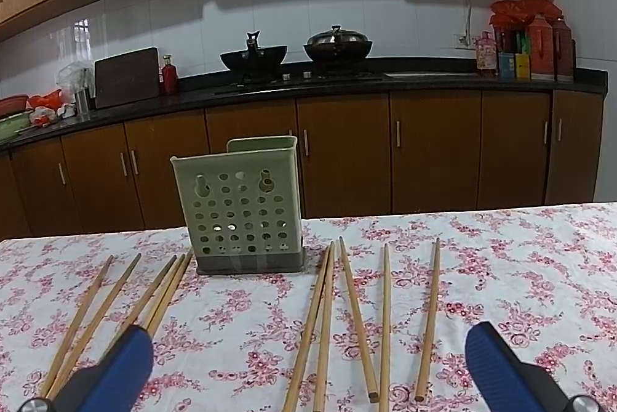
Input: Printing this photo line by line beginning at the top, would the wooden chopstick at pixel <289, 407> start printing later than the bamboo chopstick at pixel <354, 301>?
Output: yes
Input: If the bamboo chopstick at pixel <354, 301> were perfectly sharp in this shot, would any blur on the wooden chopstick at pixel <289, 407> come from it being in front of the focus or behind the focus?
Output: in front of the focus
